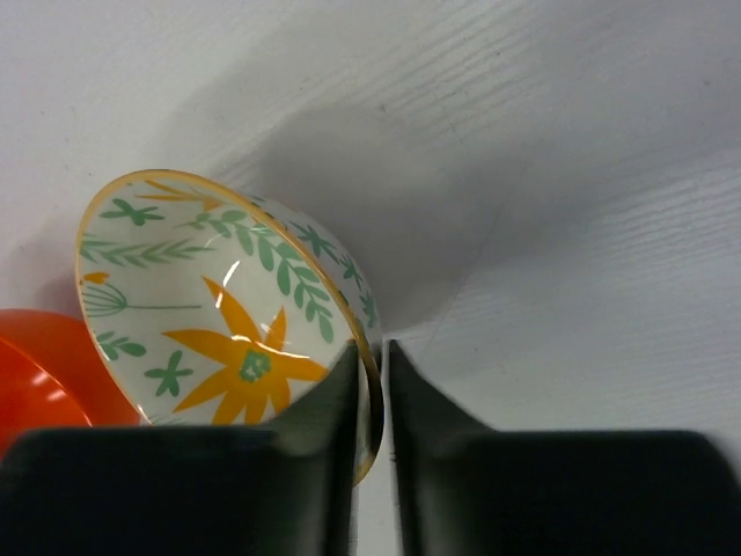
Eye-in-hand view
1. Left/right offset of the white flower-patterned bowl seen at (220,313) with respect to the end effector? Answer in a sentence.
The TCP must translate sideways to align with the white flower-patterned bowl seen at (220,313), by 6.4 cm to the left.
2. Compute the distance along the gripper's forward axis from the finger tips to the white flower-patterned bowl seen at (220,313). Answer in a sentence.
Measured along the approach axis, the fingertips are short of the white flower-patterned bowl seen at (220,313) by 2.8 cm.
